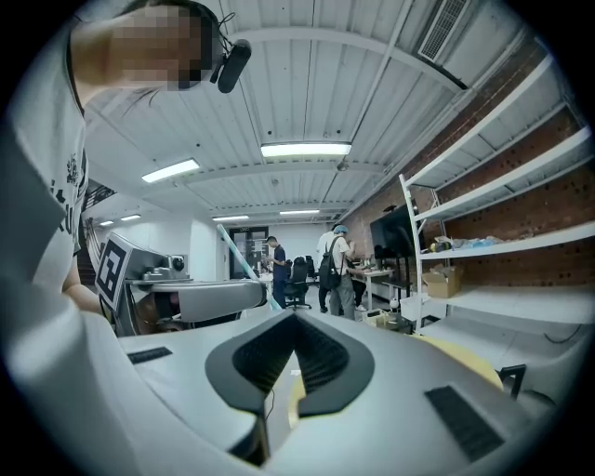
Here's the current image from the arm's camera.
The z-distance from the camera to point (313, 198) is 3.667 m.
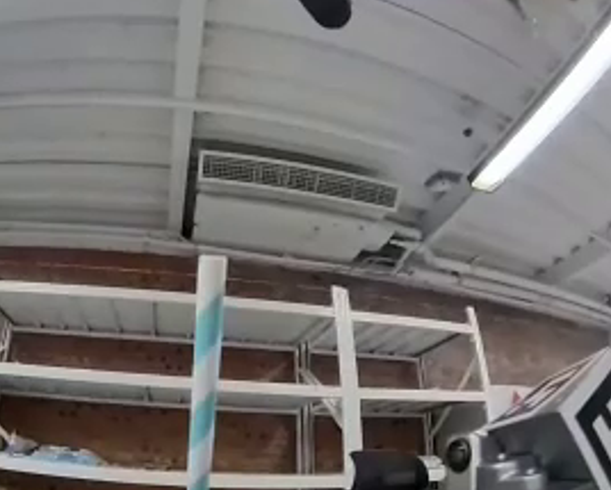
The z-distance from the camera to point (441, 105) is 2.025 m.
